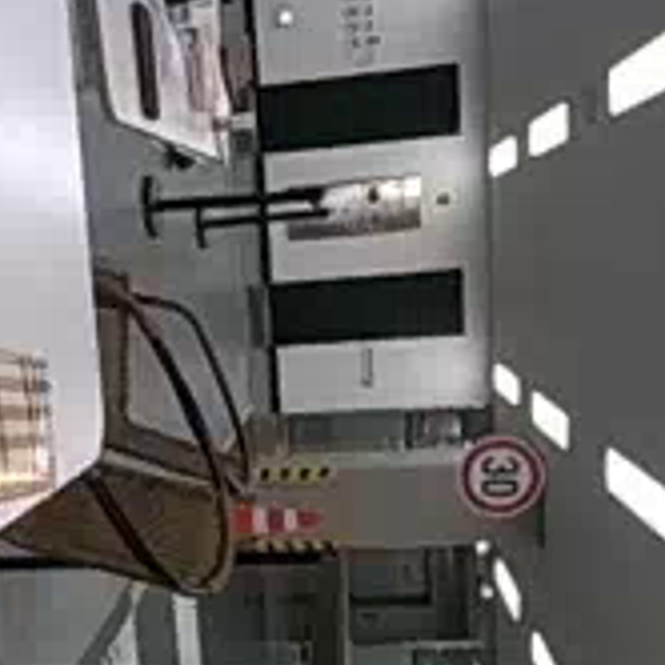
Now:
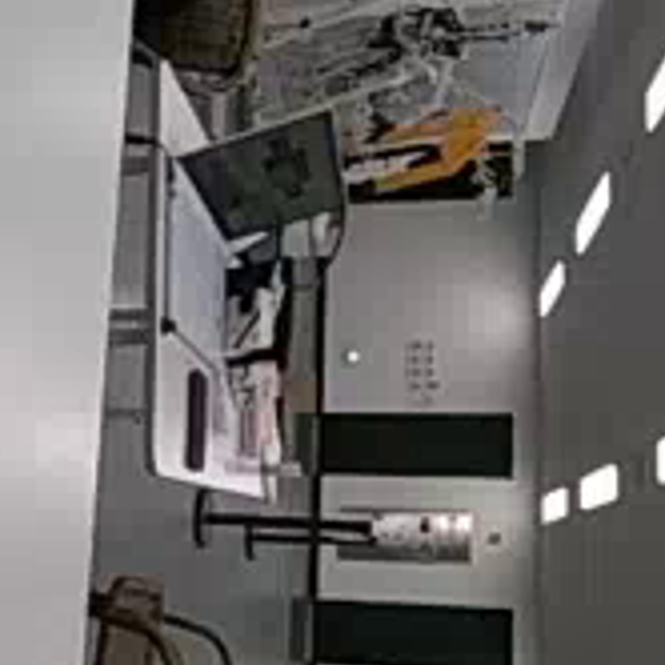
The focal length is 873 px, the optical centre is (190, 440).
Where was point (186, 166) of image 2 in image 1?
out of view
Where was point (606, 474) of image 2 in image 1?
[556, 114]
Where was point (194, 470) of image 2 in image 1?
[150, 118]
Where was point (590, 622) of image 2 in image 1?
[538, 270]
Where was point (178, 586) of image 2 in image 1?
[135, 281]
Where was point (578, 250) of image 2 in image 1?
out of view
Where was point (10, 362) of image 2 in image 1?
out of view
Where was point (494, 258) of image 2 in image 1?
out of view
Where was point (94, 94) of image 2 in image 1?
out of view
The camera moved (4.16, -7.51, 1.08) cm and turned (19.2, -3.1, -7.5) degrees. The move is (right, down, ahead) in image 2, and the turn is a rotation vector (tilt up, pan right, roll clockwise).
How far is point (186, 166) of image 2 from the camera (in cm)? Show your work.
In image 1: out of view, so can't triangulate
Estimated depth ≈ 127.5 cm
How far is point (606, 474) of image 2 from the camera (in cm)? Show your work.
In image 1: (556, 114)
Lens distortion: small
With the camera's turn undone = (556, 114) rotated by (-19.2, 3.1, 7.5) degrees = (610, 467)
Parallax in y = 467 − 474 = -7 px, too small to triangulate
Estimated depth ≈ 695.1 cm
